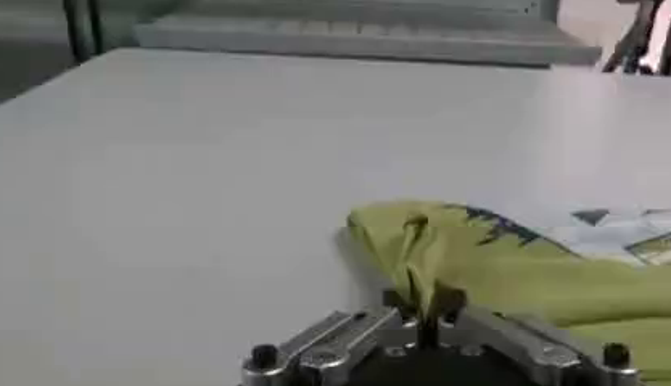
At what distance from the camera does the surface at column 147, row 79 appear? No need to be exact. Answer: 0.50 metres
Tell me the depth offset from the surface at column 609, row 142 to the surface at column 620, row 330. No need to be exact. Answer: -0.19 metres
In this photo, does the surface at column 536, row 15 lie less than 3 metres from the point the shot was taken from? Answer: Yes
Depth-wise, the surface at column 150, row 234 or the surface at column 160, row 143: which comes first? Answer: The surface at column 150, row 234
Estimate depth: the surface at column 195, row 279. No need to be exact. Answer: 0.24 metres
